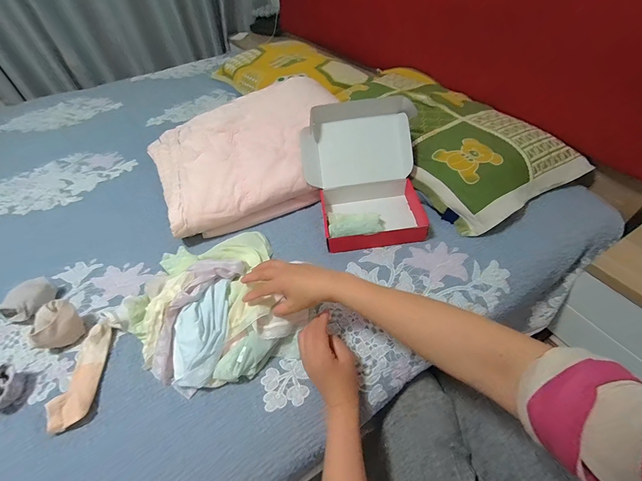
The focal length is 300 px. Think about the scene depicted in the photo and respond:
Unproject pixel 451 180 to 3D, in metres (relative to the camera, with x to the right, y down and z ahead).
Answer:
(0.273, -0.126, 0.625)

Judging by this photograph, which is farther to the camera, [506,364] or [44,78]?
[44,78]

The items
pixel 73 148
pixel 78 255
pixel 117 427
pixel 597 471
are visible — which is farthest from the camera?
pixel 73 148

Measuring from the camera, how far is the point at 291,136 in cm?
73.0

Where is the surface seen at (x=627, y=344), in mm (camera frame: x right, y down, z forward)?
(601, 204, 583)

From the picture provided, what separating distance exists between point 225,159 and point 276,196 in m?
0.15

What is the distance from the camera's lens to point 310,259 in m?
0.61

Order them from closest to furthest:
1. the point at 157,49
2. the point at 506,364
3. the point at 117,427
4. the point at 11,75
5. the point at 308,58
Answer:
the point at 506,364, the point at 117,427, the point at 308,58, the point at 11,75, the point at 157,49

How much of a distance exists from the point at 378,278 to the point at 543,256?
32.1cm

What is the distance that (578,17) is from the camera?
0.72m

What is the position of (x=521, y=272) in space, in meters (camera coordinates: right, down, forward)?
(0.376, 0.060, 0.557)

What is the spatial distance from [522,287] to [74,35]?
1.95m

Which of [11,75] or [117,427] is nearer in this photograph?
[117,427]

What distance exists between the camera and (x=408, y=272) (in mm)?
565

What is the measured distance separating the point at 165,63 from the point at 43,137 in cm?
89.9

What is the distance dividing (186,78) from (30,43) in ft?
2.15

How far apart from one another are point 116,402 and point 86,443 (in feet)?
0.17

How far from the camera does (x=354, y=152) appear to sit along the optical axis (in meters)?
0.69

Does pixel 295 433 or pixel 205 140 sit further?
pixel 205 140

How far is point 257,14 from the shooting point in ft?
5.48

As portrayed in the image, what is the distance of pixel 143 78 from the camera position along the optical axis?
1.26m

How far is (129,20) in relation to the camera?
1.41 metres

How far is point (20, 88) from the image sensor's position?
4.227 feet
